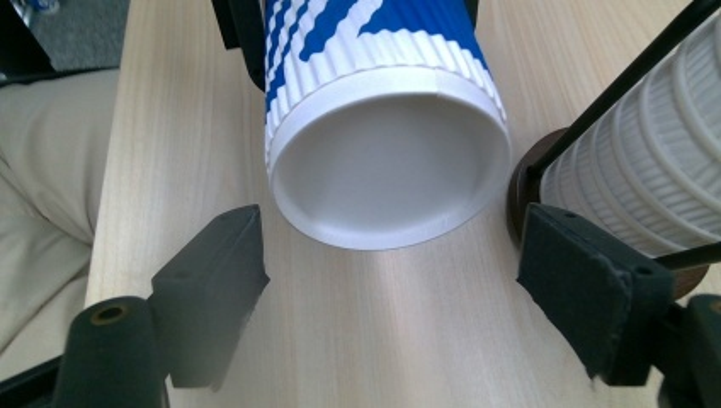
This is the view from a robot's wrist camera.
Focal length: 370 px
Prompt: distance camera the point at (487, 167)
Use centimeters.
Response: 8.7 cm

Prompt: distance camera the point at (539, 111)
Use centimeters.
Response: 23.7 cm

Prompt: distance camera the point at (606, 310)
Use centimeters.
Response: 7.0 cm

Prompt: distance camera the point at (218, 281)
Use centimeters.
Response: 7.1 cm

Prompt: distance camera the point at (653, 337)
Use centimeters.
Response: 6.7 cm

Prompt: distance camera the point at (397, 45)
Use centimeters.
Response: 7.0 cm

